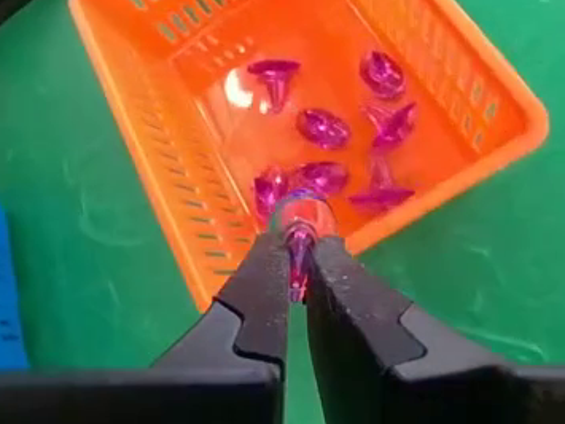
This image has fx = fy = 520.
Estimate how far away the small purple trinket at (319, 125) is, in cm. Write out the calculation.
Physical span ≈ 2.2 cm
Opposite edges: (300, 115), (346, 141)
Apparent span = sqrt((346 - 300)^2 + (141 - 115)^2) = 53 px
Distance from the camera = focal length * physical span / apparent span = 520 * 2.2 / 53 = 21.6 cm
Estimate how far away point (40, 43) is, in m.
0.293
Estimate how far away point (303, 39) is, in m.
0.229
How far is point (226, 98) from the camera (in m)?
0.236
